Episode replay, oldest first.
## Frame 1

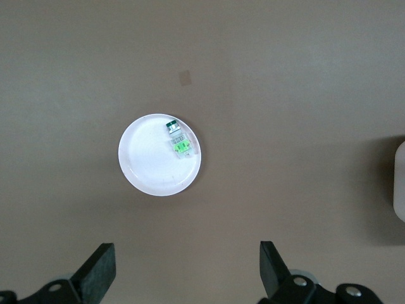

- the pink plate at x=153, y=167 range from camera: 56 centimeters
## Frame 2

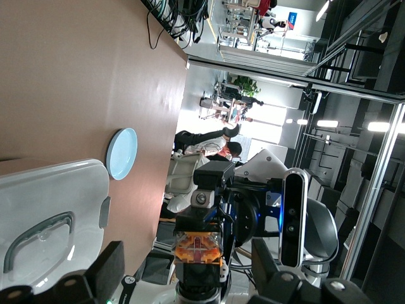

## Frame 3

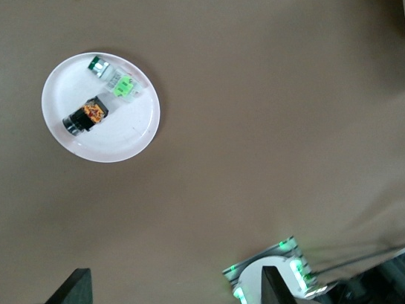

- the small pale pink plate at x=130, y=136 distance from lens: 51 centimeters
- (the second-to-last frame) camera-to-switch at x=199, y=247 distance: 28 centimeters
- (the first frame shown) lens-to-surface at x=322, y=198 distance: 55 centimeters
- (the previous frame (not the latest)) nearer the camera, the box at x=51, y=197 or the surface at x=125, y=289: the box at x=51, y=197
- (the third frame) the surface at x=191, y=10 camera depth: 44 centimeters
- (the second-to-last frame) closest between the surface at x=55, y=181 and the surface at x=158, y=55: the surface at x=55, y=181
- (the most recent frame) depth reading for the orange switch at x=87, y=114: 45 centimeters
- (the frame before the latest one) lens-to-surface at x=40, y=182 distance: 33 centimeters
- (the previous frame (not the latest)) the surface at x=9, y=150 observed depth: 44 centimeters
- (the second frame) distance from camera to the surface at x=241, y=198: 35 centimeters
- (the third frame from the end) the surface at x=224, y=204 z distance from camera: 57 centimeters
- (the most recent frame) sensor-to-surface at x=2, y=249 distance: 57 centimeters
